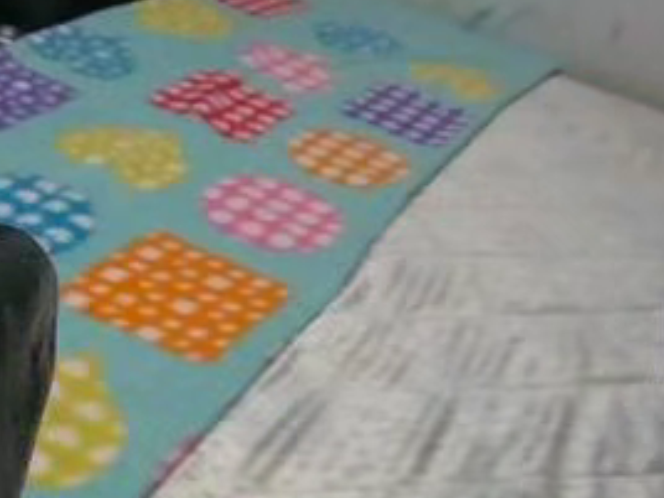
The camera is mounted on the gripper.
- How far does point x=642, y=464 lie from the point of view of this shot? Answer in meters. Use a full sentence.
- Point x=642, y=464 is at a depth of 0.701m.
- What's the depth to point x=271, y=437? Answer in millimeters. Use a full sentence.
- Point x=271, y=437 has a depth from the camera of 632mm.
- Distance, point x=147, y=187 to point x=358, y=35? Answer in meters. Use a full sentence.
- The real-world distance between point x=147, y=187 and point x=358, y=35 is approximately 0.541m.
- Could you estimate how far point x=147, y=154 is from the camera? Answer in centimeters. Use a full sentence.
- From the viewpoint of this photo, point x=147, y=154 is 91.1cm away.
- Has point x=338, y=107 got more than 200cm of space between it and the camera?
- nope
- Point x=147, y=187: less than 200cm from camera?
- yep
